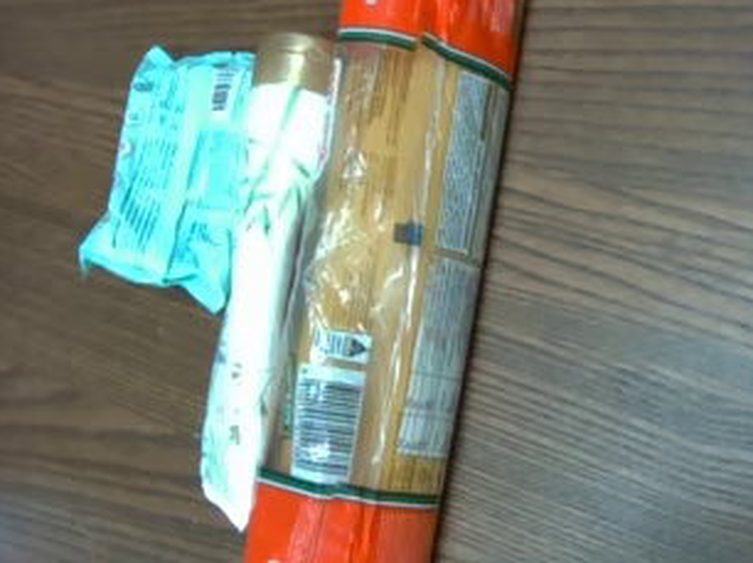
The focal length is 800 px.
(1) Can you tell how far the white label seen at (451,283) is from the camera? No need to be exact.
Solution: Roughly 33 cm from the viewpoint.
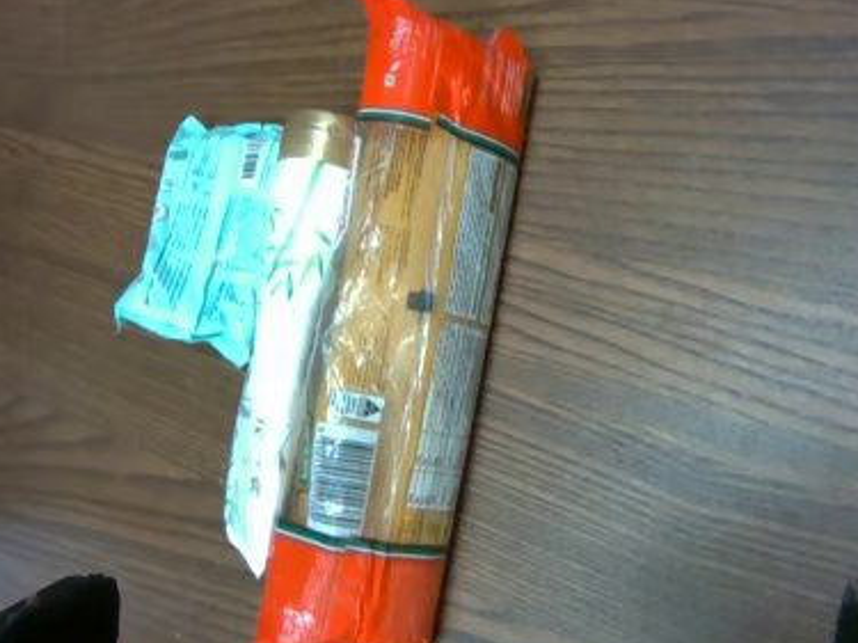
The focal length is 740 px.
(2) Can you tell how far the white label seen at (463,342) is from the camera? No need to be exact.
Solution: Roughly 33 cm from the viewpoint.
